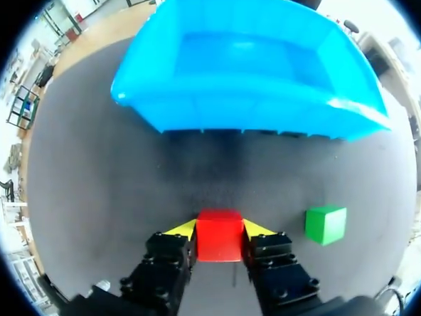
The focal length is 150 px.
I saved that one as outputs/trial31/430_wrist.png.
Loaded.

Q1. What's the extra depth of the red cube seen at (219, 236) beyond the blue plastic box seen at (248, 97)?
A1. roughly 2.1 cm

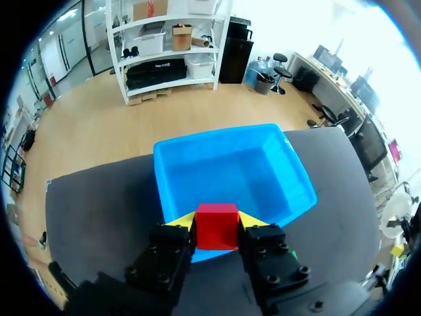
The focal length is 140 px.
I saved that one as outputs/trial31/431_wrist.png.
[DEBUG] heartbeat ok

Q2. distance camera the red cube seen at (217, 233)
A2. roughly 9.5 cm

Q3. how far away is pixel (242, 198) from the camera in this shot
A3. roughly 23.7 cm

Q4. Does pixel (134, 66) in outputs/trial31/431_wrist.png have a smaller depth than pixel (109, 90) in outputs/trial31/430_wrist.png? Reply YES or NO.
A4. NO

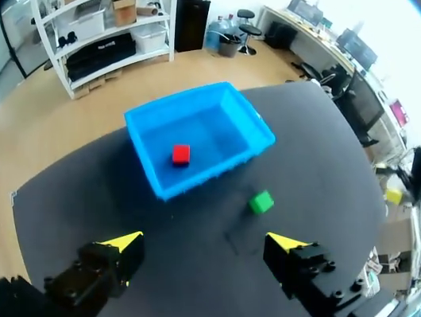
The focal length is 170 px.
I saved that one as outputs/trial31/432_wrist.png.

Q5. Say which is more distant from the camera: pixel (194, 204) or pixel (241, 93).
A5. pixel (241, 93)

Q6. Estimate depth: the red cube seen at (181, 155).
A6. roughly 28.5 cm

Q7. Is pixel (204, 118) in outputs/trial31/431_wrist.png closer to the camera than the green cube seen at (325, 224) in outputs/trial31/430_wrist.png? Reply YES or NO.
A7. NO

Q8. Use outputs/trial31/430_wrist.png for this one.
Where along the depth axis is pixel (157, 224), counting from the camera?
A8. roughly 11.7 cm

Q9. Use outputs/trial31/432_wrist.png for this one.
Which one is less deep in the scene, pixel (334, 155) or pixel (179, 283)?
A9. pixel (179, 283)

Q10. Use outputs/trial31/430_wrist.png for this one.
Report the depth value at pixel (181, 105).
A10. roughly 8.1 cm

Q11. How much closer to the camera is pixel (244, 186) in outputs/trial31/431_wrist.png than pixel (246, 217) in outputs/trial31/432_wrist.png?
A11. 4.3 cm

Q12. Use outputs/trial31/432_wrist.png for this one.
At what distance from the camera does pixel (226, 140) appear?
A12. roughly 35.0 cm

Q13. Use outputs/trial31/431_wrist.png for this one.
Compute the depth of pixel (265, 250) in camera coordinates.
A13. roughly 6.3 cm

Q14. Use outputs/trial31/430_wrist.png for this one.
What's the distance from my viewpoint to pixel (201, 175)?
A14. roughly 12.3 cm

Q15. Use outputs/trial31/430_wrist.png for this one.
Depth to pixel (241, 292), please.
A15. roughly 9.9 cm

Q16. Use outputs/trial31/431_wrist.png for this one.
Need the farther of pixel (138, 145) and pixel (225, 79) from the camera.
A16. pixel (225, 79)

